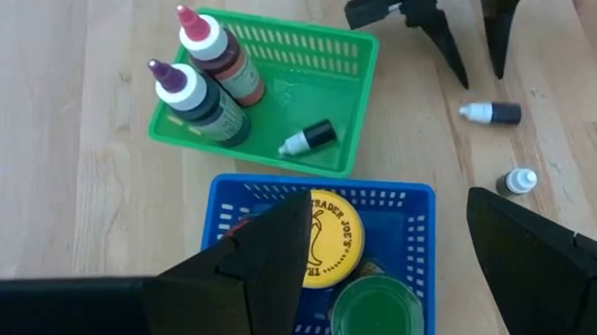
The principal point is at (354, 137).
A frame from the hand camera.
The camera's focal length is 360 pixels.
Question: Give the 3D coordinates of the yellow-lidded jar relative to the camera origin, in centimeters, with the axis convention x right, y down, z forward.
Answer: (-1.0, 5.0, 20.3)

